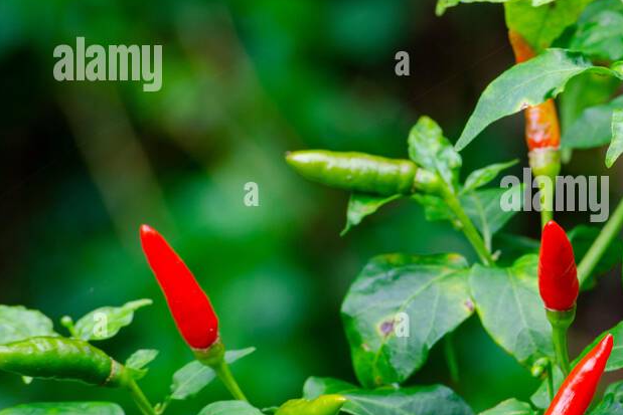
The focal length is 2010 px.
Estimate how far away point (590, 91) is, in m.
0.525
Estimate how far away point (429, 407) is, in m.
0.472
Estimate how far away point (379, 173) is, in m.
0.481
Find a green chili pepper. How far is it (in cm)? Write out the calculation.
Location: (362, 172)
Opposite edges: (287, 161), (440, 184)
Apparent size = sqrt((440 - 287)^2 + (184 - 161)^2) = 155 px
Actual size: about 3.7 cm
Depth = focal length * actual size / apparent size = 2010 * 3.7 / 155 = 48.0 cm
